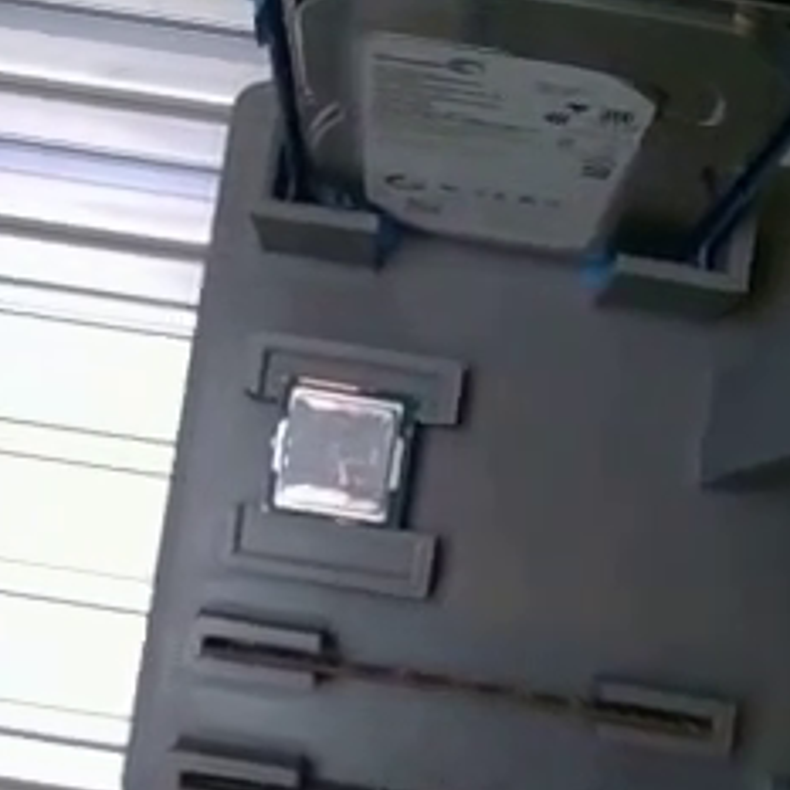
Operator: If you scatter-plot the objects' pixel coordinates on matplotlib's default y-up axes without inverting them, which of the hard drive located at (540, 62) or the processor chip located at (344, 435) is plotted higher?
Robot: the processor chip
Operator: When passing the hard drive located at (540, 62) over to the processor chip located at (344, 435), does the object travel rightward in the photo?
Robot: no
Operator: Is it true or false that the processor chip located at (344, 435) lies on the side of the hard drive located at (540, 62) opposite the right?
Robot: true
